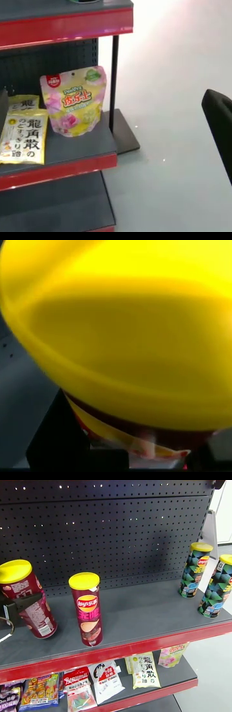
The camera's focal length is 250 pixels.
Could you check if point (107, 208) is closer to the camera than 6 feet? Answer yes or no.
Yes
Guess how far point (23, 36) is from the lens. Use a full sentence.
From where the picture was taken, point (23, 36) is about 1.3 feet away.
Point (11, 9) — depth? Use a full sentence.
Point (11, 9) lies at roughly 1.3 feet from the camera.
